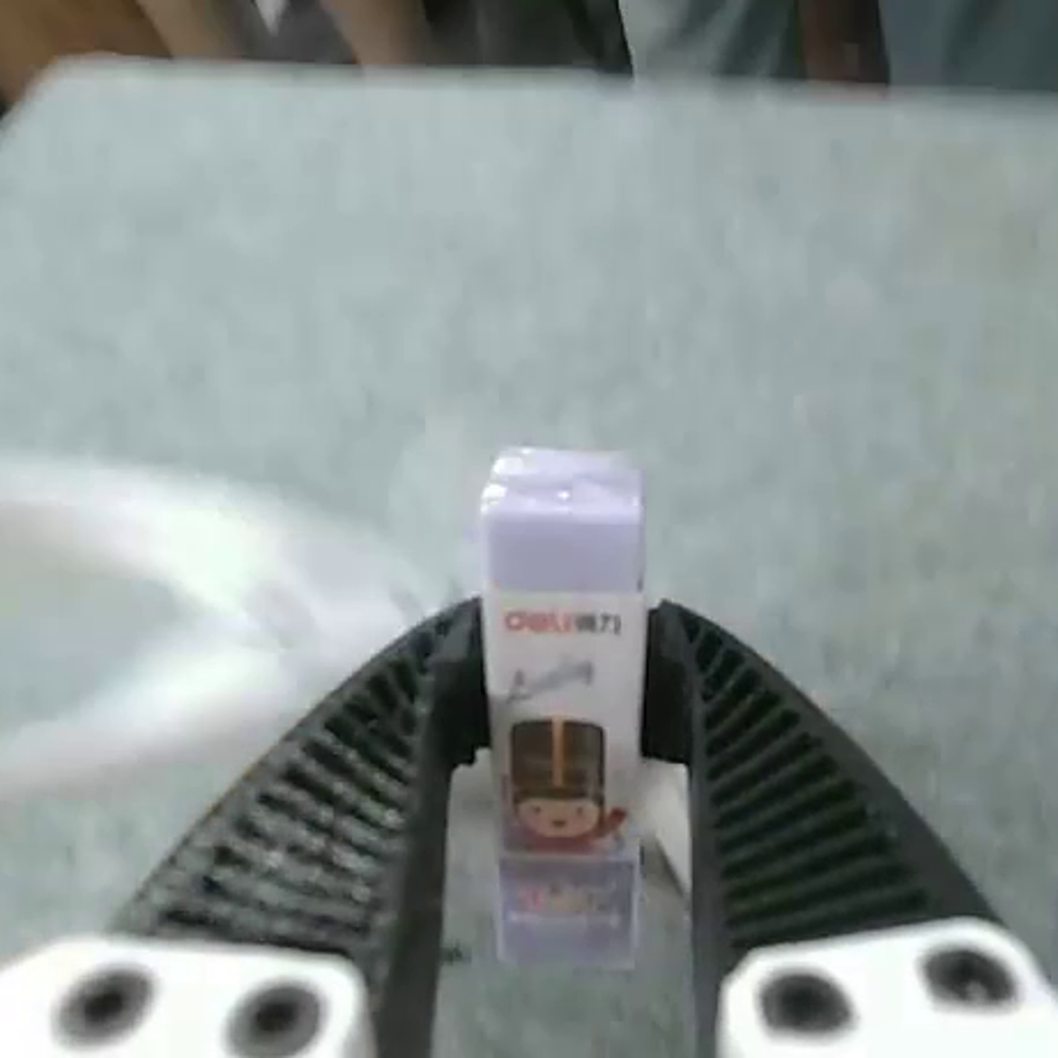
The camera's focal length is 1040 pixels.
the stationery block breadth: 0.8 in
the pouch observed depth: 15.8 in
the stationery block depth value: 4.7 in
